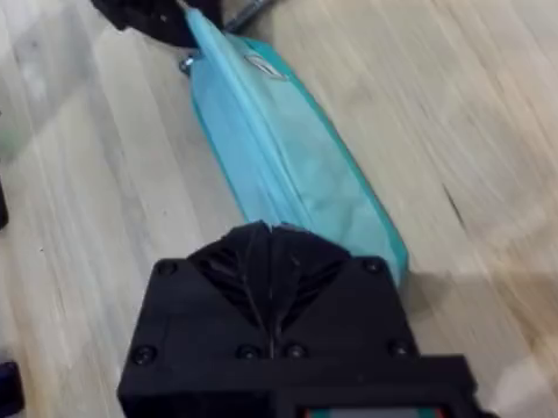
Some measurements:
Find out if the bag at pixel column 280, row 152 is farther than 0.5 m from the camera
no
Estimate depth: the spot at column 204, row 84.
Maybe 0.302 m.
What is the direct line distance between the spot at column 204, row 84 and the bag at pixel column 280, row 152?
Just about 0.104 m.
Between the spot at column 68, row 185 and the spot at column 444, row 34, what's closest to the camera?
That's the spot at column 444, row 34.
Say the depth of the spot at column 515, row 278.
0.270 m or so.
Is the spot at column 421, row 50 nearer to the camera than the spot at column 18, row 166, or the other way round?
The spot at column 421, row 50 sits closer.
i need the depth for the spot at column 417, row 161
It's about 0.296 m away.
